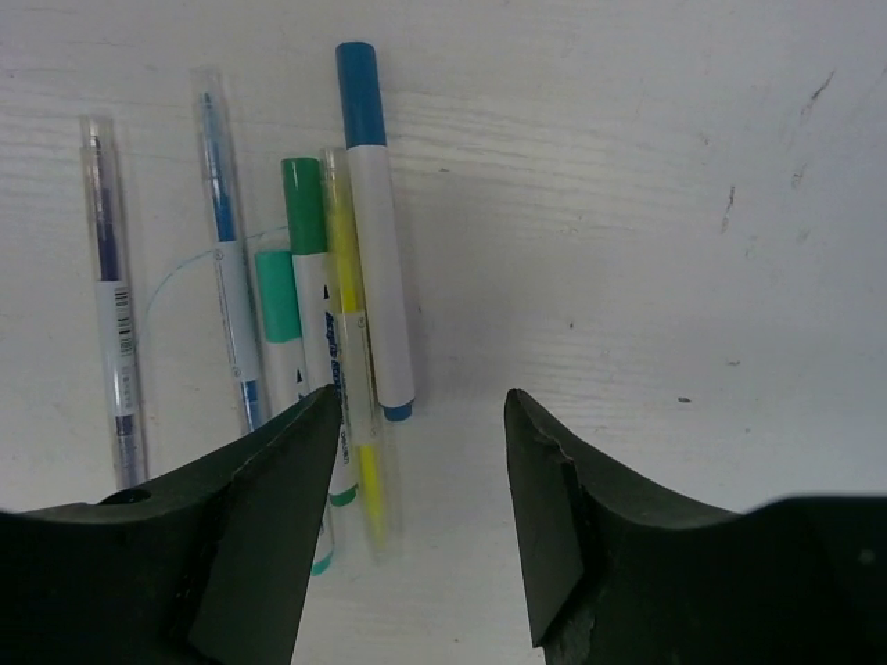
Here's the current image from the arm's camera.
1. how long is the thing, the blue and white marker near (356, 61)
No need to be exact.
0.12 meters
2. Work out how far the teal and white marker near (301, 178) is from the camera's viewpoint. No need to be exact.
0.17 meters
